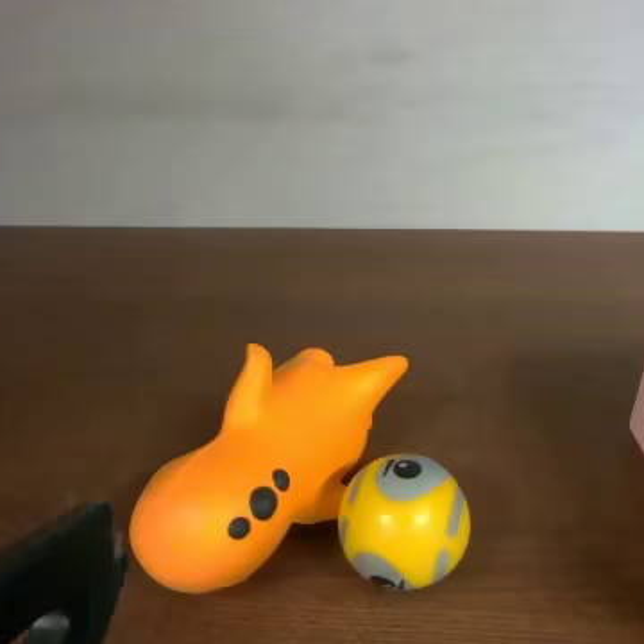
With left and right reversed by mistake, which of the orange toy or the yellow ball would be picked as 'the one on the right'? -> the orange toy
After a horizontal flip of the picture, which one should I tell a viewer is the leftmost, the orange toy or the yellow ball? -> the yellow ball
